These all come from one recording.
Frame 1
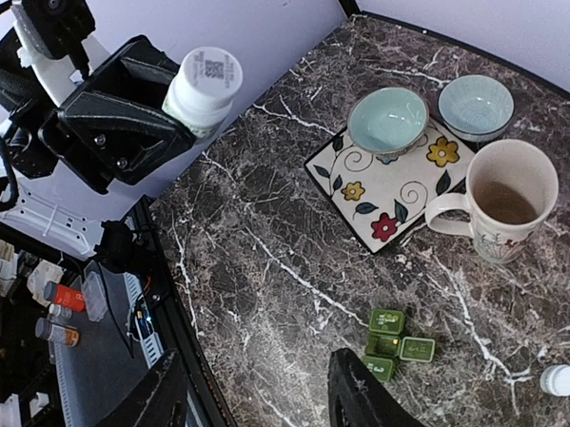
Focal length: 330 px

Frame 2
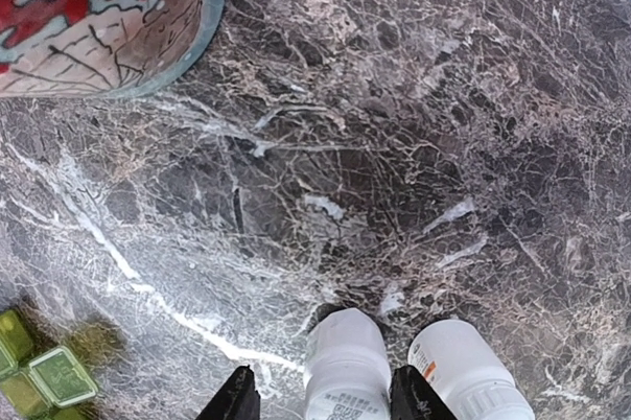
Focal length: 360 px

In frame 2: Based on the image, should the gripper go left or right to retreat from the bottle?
Left
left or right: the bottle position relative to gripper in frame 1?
Left
